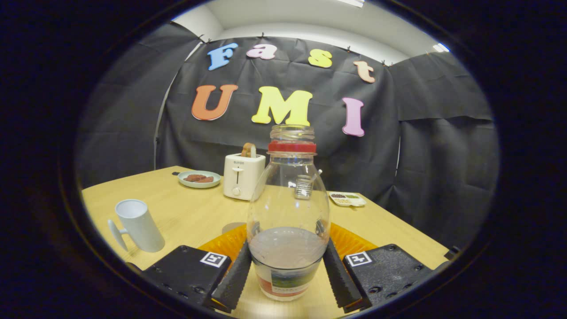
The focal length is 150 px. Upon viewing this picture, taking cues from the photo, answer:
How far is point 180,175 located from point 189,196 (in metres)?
0.21

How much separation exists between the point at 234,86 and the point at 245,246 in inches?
40.13

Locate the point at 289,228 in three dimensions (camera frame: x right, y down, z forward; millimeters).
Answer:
(1, 45, 81)

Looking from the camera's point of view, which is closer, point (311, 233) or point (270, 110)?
point (311, 233)

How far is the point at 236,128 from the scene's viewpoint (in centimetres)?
79.8

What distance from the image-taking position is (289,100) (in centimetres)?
81.8

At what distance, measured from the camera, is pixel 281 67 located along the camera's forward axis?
80.4 cm

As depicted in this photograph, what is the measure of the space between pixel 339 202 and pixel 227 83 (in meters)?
1.05

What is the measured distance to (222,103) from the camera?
78.8 cm

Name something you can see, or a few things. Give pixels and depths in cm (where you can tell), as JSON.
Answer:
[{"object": "white cup", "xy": [137, 225]}, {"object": "clear bottle", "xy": [288, 199]}, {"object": "small white tray", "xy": [347, 199], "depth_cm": 54.4}, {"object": "white toaster", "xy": [242, 177], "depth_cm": 45.5}, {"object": "orange ridged coaster", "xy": [221, 242], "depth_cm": 8.9}, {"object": "green plate", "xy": [199, 178], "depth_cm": 57.0}]

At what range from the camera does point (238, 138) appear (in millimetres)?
801

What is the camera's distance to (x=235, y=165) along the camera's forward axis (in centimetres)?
44.9

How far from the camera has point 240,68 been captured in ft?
2.57

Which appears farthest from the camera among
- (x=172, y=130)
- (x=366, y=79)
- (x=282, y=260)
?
(x=366, y=79)

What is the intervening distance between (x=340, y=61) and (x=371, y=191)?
119.8cm

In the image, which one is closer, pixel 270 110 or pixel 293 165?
pixel 293 165

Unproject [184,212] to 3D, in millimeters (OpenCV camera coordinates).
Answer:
(-279, 149, 299)

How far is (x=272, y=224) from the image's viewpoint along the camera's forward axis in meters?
0.08
